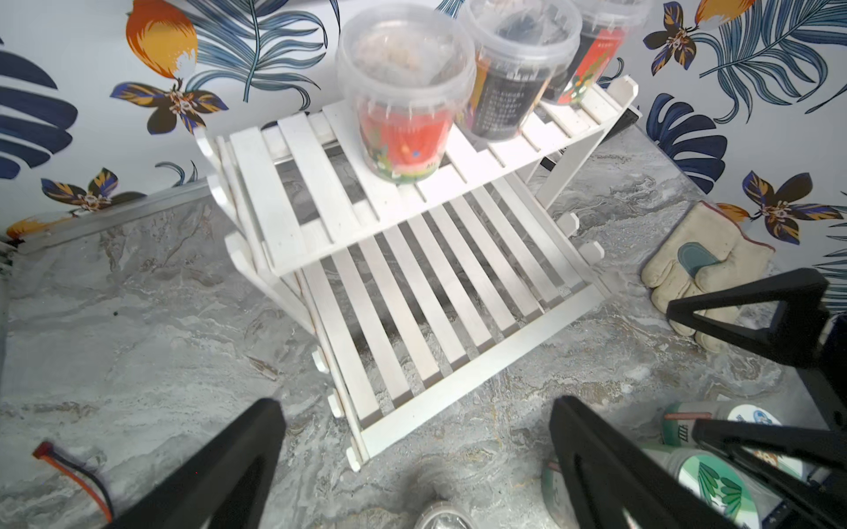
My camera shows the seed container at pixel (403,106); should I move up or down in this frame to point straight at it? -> up
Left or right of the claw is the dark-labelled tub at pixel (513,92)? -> right
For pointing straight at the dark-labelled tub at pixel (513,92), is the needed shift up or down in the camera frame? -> up
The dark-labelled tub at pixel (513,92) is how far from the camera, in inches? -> 7in
